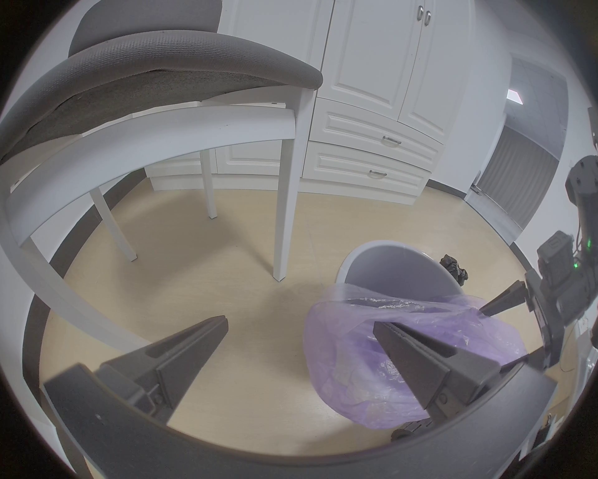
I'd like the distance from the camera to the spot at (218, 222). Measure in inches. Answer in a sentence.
The camera is separated from the spot at (218, 222) by 22.2 inches.
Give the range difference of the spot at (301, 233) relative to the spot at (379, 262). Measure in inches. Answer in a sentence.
With the spot at (379, 262) set to zero depth, the spot at (301, 233) sits at 13.5 inches.
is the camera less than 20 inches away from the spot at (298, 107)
Yes
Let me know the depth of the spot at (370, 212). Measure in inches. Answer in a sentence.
In this image, the depth of the spot at (370, 212) is roughly 30.8 inches.
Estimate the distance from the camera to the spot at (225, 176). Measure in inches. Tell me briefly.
The depth at the spot at (225, 176) is 27.5 inches.
